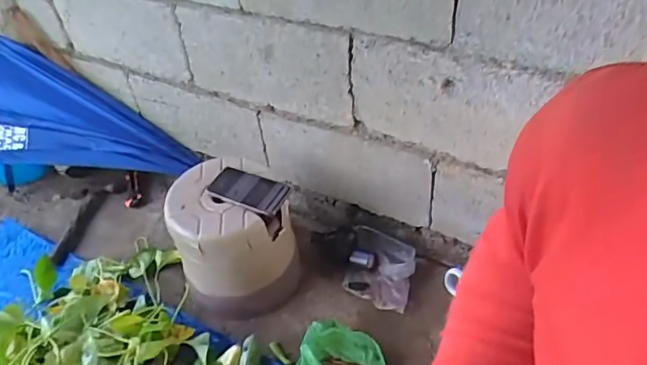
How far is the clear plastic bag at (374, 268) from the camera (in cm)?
112.7
